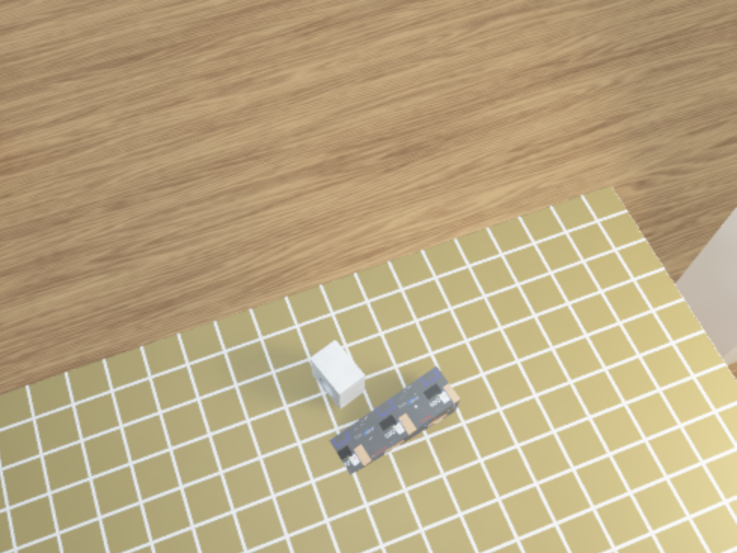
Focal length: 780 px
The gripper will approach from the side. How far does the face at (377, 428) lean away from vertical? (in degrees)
73 degrees

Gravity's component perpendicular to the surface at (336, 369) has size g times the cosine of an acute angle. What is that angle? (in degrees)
0 degrees

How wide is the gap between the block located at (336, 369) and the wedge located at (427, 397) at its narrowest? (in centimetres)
2.9 cm

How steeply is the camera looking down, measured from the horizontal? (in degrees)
62 degrees

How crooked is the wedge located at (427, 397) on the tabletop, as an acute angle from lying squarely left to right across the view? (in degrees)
32 degrees

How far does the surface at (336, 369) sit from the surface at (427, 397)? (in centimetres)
12.4 cm

